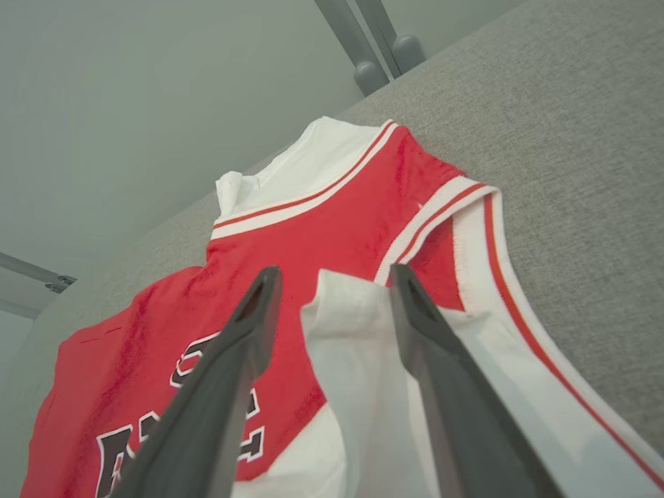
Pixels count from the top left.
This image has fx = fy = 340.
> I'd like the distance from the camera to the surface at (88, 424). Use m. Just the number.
0.240
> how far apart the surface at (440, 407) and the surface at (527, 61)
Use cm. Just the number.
21.1
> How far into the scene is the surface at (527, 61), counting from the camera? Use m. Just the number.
0.197
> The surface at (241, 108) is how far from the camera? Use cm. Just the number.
57.9
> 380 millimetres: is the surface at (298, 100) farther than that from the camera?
Yes.
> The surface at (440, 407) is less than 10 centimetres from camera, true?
Yes.
